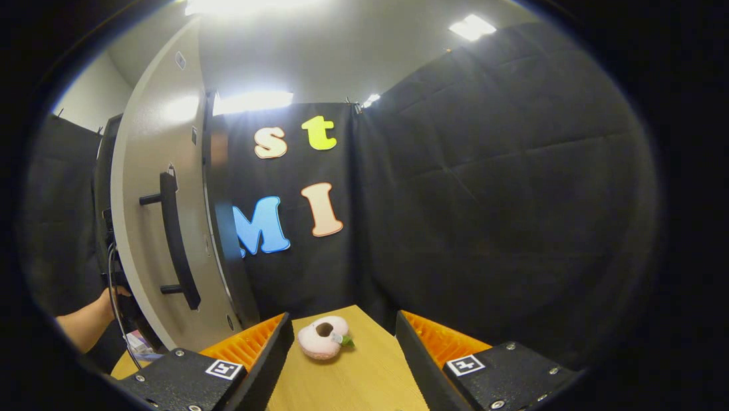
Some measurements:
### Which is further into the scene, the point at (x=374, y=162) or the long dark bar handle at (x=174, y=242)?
The point at (x=374, y=162) lies farther out.

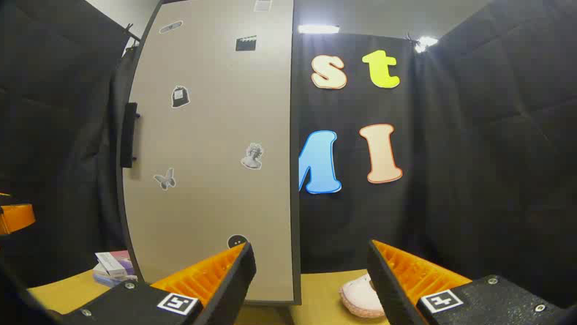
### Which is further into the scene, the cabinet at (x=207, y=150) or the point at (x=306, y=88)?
The point at (x=306, y=88) lies farther out.

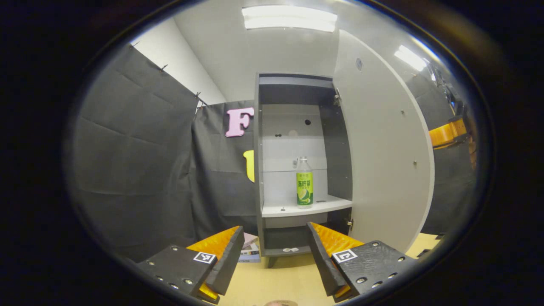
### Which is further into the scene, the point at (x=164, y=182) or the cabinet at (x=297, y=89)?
The point at (x=164, y=182) lies farther out.

